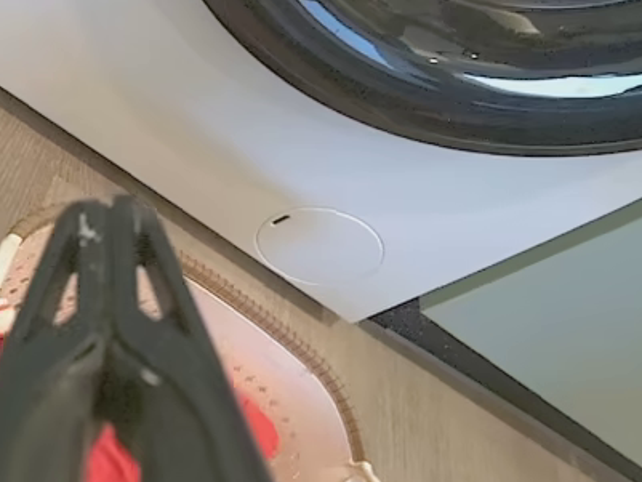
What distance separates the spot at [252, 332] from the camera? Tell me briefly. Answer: Approximately 55.1 centimeters.
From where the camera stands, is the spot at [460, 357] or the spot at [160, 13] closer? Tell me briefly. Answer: The spot at [160, 13], it seems.
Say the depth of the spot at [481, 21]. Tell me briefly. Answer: Depth: 51.7 centimeters.
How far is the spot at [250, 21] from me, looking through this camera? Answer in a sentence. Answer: It's about 50.1 centimeters away.
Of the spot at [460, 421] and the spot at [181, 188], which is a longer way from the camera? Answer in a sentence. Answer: I'd go with the spot at [460, 421].
